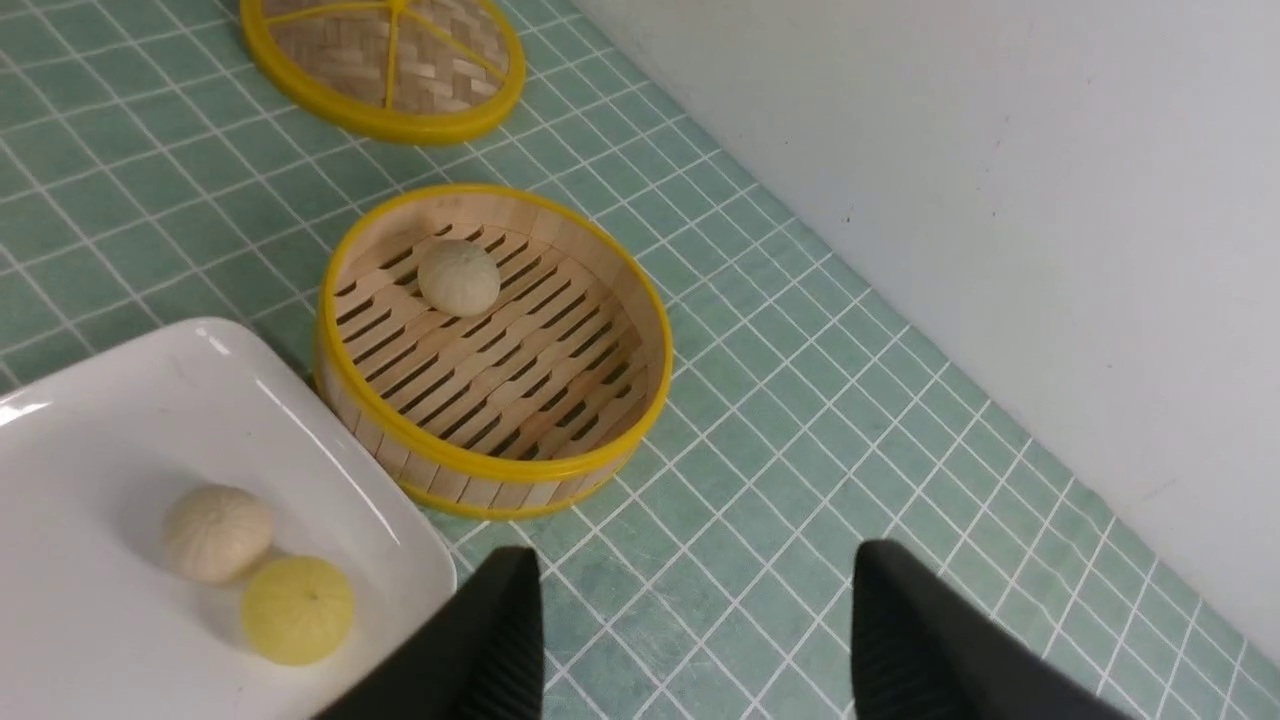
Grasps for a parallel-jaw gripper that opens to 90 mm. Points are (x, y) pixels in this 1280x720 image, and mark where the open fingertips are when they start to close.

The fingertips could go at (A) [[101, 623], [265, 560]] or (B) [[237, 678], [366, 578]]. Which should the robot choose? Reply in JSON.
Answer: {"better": "B", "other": "slips"}

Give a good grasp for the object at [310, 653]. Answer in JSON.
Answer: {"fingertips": [[217, 607], [370, 629]]}

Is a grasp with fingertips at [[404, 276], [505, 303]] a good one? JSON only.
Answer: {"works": true}

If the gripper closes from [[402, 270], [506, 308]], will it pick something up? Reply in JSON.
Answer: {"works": true}

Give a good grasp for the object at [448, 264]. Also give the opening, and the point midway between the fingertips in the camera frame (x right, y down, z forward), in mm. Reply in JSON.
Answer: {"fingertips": [[402, 267], [509, 302]], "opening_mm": 74, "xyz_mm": [-137, -62, 616]}

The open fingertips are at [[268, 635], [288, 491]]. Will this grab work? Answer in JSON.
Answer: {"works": false, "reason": "slips"}

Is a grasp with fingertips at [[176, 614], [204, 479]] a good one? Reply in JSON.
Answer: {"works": true}

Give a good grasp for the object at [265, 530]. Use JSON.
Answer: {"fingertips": [[145, 543], [286, 544]]}

